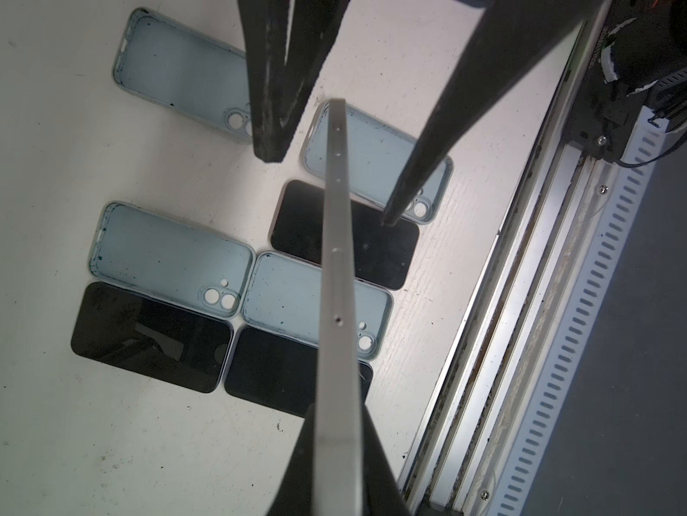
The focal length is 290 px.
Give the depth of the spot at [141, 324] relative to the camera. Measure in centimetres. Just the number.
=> 28.5
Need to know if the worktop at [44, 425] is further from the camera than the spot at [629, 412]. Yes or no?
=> No.
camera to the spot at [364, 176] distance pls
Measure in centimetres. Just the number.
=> 30.3
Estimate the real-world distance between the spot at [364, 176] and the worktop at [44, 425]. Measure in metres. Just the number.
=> 0.402
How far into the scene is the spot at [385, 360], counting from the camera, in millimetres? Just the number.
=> 321
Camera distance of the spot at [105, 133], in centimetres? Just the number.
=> 27.7
